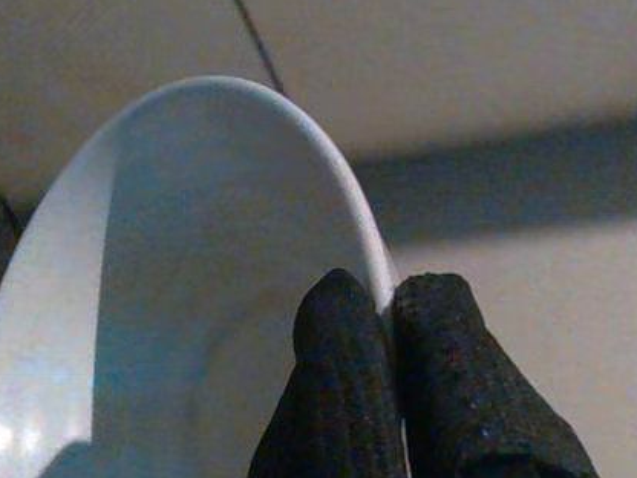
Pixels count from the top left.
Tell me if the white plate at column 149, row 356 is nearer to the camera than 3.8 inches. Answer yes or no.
no

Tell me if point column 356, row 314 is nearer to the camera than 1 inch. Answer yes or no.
no

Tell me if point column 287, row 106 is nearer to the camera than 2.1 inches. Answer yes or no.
no

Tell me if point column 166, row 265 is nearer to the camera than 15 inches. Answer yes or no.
yes

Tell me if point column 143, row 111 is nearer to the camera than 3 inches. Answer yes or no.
no

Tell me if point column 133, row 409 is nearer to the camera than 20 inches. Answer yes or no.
yes

